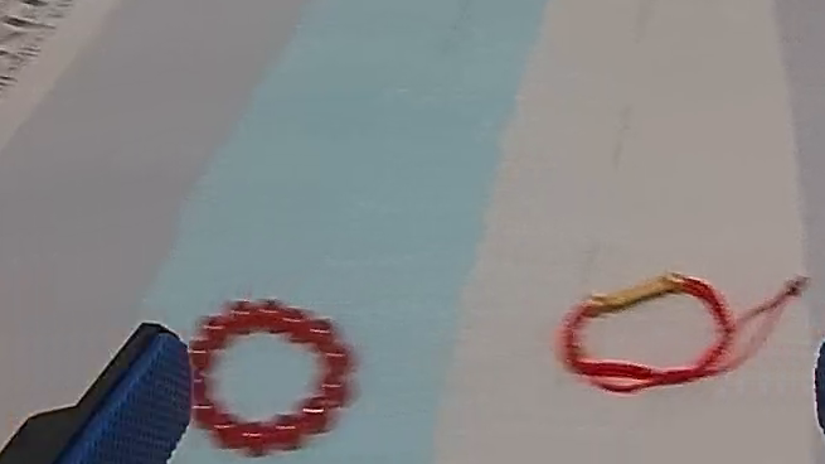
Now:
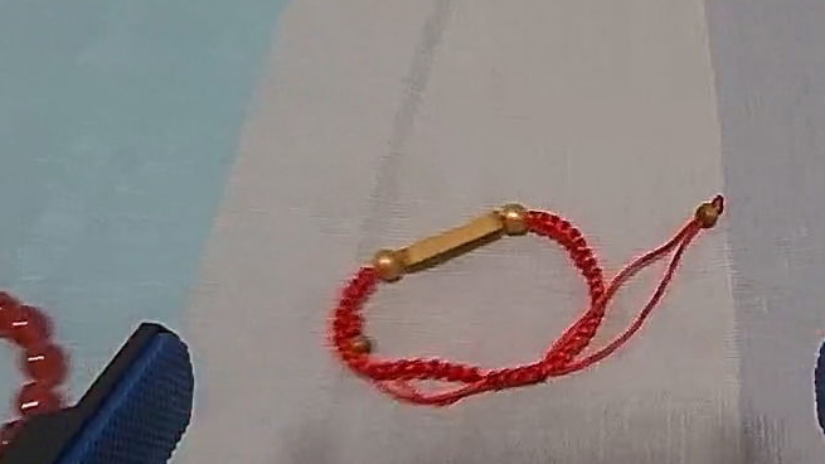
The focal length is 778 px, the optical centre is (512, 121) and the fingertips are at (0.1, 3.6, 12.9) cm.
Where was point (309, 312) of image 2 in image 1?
[542, 331]
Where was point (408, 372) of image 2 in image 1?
[607, 370]
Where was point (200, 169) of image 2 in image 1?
[456, 235]
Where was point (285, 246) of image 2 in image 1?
[522, 289]
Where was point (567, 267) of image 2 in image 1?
[708, 315]
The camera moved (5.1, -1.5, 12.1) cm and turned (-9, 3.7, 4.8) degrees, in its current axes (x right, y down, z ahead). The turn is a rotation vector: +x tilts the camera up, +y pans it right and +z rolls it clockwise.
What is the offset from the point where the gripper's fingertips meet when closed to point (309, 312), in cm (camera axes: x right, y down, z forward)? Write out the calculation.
In image 1: (542, 331)
Lens distortion: small
With the camera's turn undone = (542, 331) rotated by (9, -3.7, -4.8) degrees = (503, 203)
Parallax in x = 503 - 309 = 194 px
Pixels from centre = 503 - 512 = -9 px
Depth = (focal length · move right - pixels from centre · move ahead) / parallax = (778 · 5.1 - (-9) · 12.1) / 194 = (3967.8 - (-108.9)) / 194 = 4076.7 / 194 = 21.0 cm
Right of the camera ≈ -5.7 cm
Down from the camera ≈ 5.4 cm
From the fingertips = (right, down, depth) - fingertips = (-5.7, 5.4, 21.0) - (0.1, 3.6, 12.9) = (-5.8, 1.8, 8.1) cm
Would closing now pinch that exact spot? no
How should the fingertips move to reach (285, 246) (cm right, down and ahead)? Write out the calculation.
In image 1: (522, 289)
Lens distortion: small
With the camera's turn undone = (522, 289) rotated by (9, -3.7, -4.8) degrees = (481, 165)
Parallax in x = 481 - 285 = 196 px
Pixels from centre = 481 - 512 = -31 px
Depth = (focal length · move right - pixels from centre · move ahead) / parallax = (778 · 5.1 - (-31) · 12.1) / 196 = (3967.8 - (-375.1)) / 196 = 4342.9 / 196 = 22.2 cm
Right of the camera ≈ -6.7 cm
Down from the camera ≈ 3.7 cm
From the fingertips = (right, down, depth) - fingertips = (-6.7, 3.7, 22.2) - (0.1, 3.6, 12.9) = (-6.8, 0.1, 9.3) cm
Would closing now pinch that exact spot? no
